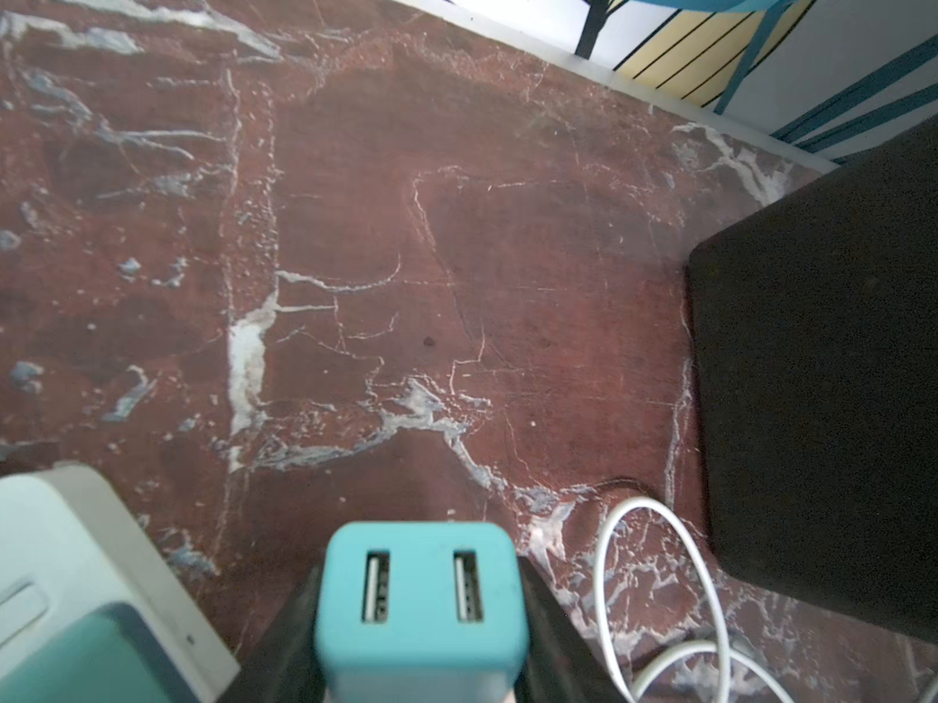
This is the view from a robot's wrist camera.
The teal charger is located 25 mm from the end effector's fingertips.
